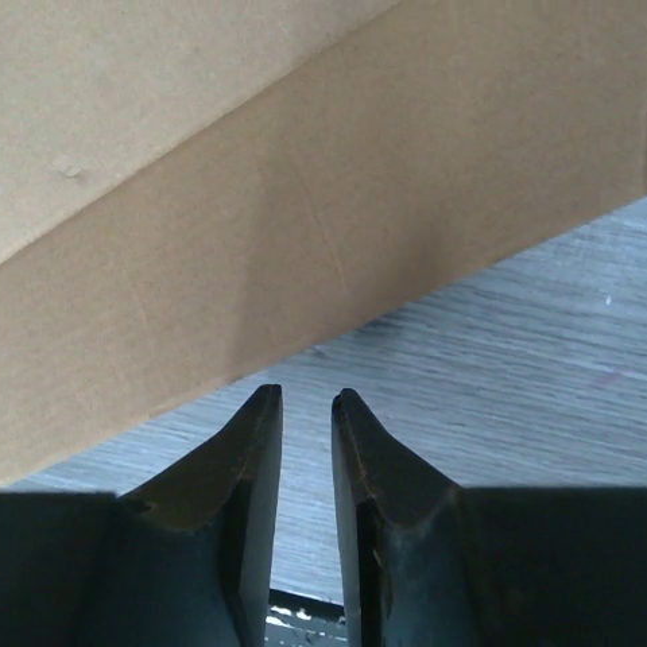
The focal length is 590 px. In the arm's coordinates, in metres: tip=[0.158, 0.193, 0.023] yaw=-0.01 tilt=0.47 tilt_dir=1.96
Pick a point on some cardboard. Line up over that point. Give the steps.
Cardboard: pixel (491, 117)
Going straight down, the gripper lands at: (316, 368)
Error right in the image ~ 0.038 m
Error up in the image ~ 0.069 m
Image right, in the arm's axes = (cos(yaw), sin(yaw)) = (cos(-0.01), sin(-0.01)) = (1.000, -0.010)
Image up, in the arm's axes = (-sin(yaw), cos(yaw)) = (0.010, 1.000)
Move = error right * image right + error up * image up = 0.038 * (1.000, -0.010) + 0.069 * (0.010, 1.000) = (0.039, 0.069) m
Target = tip + move = (0.158, 0.193) + (0.039, 0.069) = (0.197, 0.262) m
Length of the move = sqrt(0.039**2 + 0.069**2) = 0.079 m
Lined up to begin with (within 0.02 m)? 0.079 >= 0.02, so no
